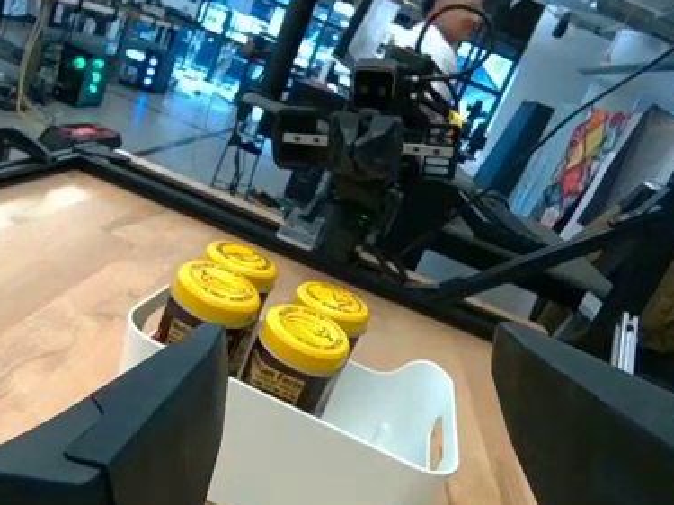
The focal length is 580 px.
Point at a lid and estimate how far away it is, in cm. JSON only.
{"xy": [301, 333], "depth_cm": 30.1}
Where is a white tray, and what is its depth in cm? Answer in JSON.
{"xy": [328, 480], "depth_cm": 29.9}
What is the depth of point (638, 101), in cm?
497.9
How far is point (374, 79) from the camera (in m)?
0.597
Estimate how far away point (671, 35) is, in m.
4.675
